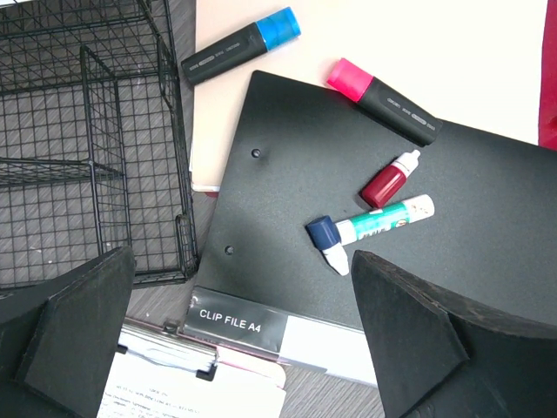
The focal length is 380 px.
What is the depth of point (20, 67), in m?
0.353
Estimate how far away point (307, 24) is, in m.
0.333
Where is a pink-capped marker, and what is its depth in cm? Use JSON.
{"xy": [384, 97], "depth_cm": 31.9}
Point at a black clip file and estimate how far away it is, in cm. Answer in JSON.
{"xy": [419, 262], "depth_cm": 32.3}
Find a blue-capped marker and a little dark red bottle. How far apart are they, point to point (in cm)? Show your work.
Blue-capped marker: pixel (240, 44), depth ≈ 31.9 cm
Little dark red bottle: pixel (388, 182), depth ≈ 31.1 cm
Gap in the image plane ≈ 17.0 cm
Depth gap = 31.9 − 31.1 = 0.8 cm
Distance = √(gap in the image plane² + depth gap²) = √(17.0² + 0.8²) = 17.0 cm
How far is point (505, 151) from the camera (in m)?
0.330
